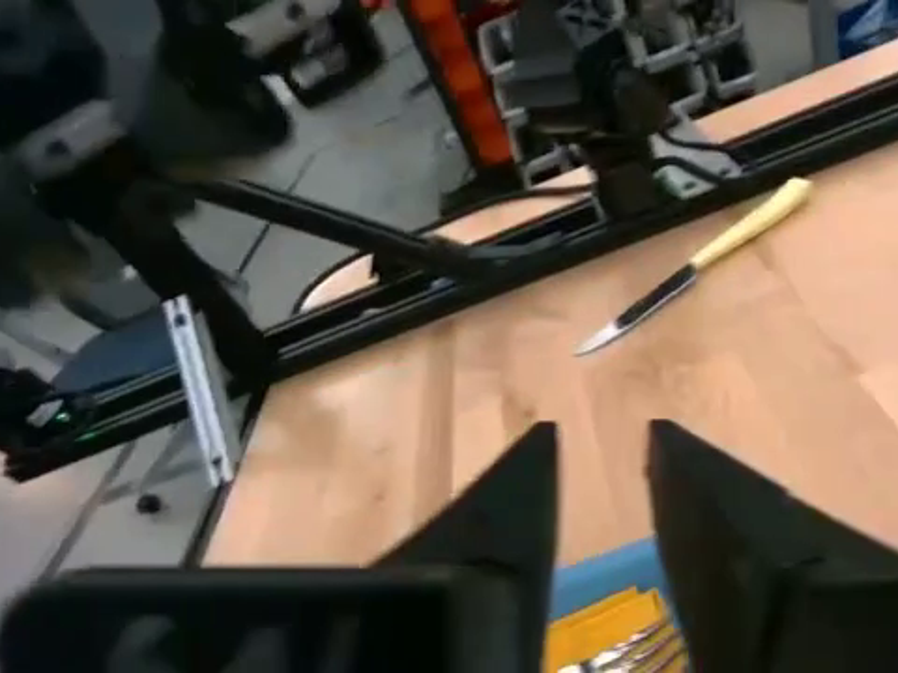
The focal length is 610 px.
Query: In the direction the gripper is pointing, how far off is the knife seen at x=790, y=195, in mm? Reply in plain English.
Result: 355mm ahead.
Query: Relative to the TCP, is the knife seen at x=790, y=195 off to the right? Return a boolean.
Result: true
